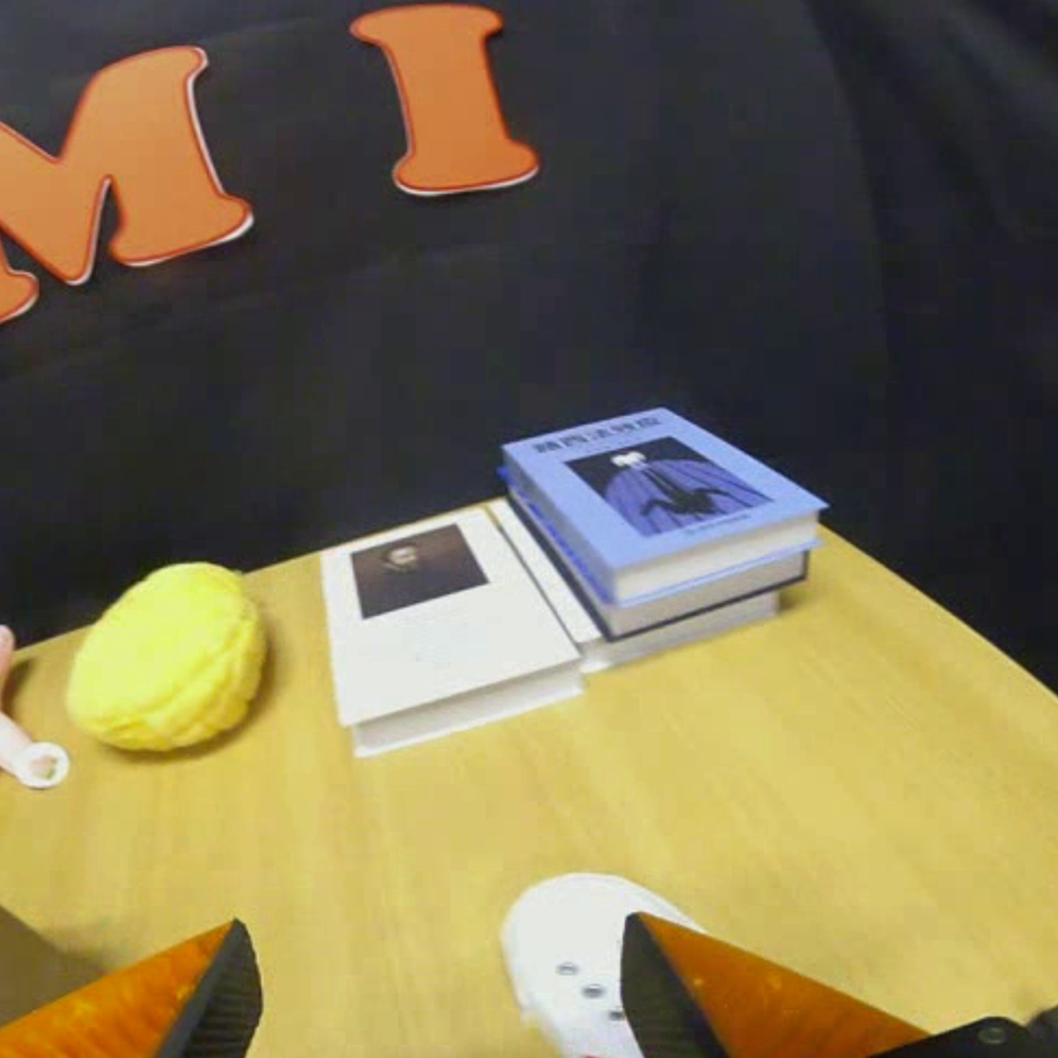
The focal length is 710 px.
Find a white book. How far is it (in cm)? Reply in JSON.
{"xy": [449, 645], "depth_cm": 47.6}
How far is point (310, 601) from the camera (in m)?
0.653
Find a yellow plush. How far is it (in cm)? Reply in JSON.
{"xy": [168, 660], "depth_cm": 45.6}
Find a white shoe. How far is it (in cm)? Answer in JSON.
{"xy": [564, 921], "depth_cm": 27.9}
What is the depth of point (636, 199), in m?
0.624
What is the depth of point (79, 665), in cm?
46.1
